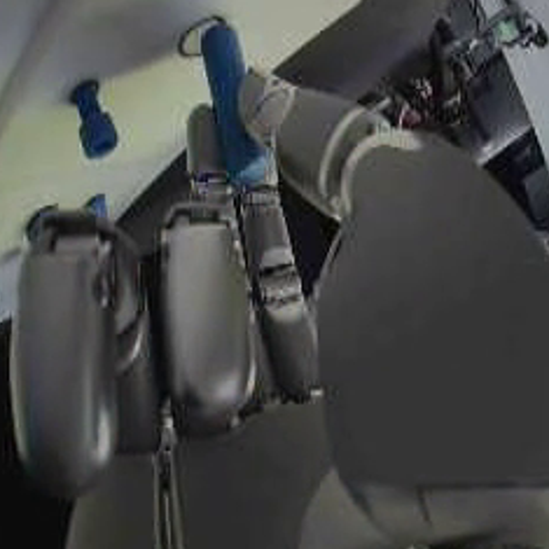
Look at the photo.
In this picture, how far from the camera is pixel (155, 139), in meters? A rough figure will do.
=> It's 0.18 m away.
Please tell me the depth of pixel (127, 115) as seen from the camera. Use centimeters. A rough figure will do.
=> That's 14 cm.
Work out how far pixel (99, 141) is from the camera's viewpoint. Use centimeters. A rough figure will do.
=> 10 cm.
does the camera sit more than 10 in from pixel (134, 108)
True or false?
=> false
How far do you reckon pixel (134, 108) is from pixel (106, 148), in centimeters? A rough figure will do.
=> ~4 cm
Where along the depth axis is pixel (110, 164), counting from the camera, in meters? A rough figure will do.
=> Close to 0.17 m.
